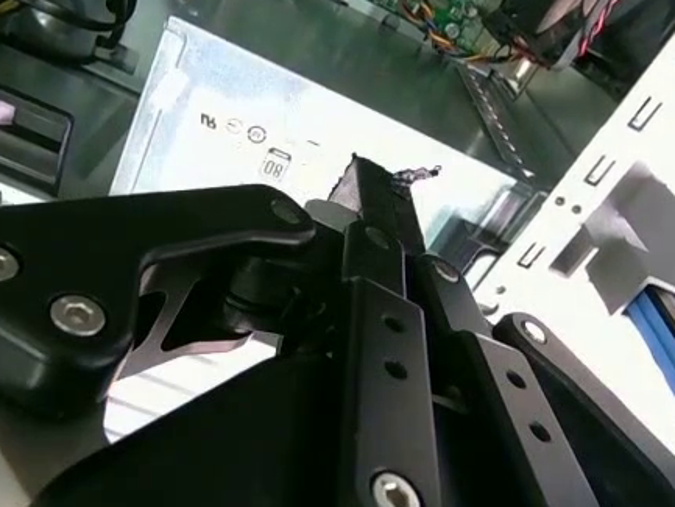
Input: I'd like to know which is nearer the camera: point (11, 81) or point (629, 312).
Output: point (11, 81)
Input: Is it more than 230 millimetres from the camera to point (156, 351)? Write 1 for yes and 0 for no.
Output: 0
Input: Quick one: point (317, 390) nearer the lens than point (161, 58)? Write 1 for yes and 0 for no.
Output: 1
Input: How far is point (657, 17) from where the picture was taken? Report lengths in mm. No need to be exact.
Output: 185
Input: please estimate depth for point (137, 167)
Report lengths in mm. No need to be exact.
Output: 220
